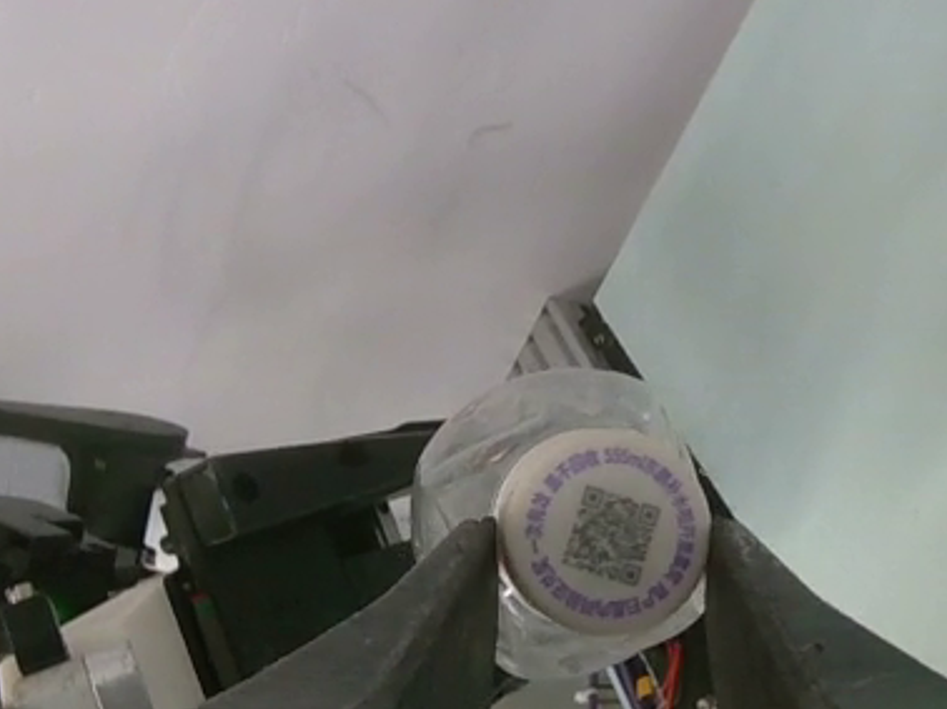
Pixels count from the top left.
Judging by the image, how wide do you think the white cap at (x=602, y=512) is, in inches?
Around 1.2 inches.
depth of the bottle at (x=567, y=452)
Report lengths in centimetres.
Around 14.2 centimetres.
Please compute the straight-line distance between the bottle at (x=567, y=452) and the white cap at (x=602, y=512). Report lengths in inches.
Around 0.4 inches.
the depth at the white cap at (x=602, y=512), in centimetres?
Around 13.9 centimetres.
